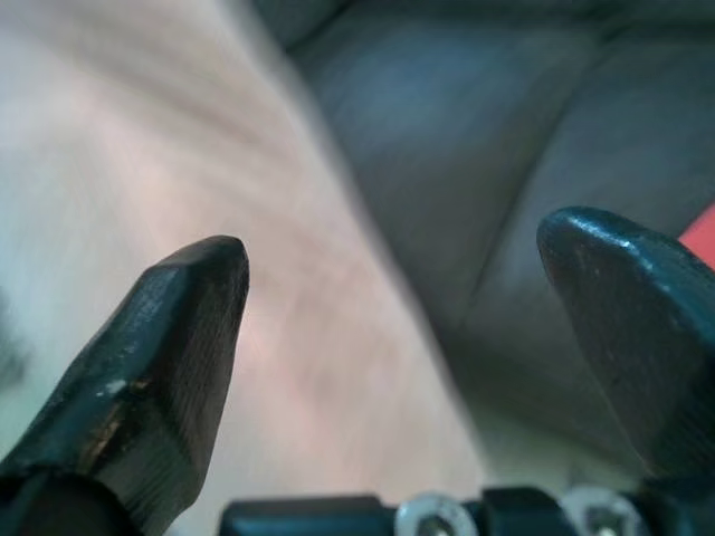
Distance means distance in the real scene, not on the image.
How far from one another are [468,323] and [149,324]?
1.464 ft

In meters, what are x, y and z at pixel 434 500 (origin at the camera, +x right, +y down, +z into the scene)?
(0.010, 0.032, 0.060)

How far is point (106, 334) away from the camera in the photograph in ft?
0.205

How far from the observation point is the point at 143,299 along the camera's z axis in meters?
0.066

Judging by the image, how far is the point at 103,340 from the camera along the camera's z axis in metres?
0.062

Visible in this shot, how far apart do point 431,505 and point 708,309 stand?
0.045 metres

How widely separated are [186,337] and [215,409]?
0.018m

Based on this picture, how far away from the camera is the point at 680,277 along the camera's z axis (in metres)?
0.064

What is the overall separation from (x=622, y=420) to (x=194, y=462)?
71 mm

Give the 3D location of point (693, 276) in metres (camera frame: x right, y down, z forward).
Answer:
(0.048, 0.003, 0.064)

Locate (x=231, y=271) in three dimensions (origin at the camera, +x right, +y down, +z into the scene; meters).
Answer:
(-0.023, 0.002, 0.084)

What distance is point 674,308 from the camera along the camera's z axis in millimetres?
62

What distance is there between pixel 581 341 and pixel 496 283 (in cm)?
42.2

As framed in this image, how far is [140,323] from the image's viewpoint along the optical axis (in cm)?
6.2

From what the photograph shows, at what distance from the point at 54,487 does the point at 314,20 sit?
967 mm

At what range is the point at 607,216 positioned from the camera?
93 mm

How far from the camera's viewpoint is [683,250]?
7.2cm

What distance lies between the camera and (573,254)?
88mm
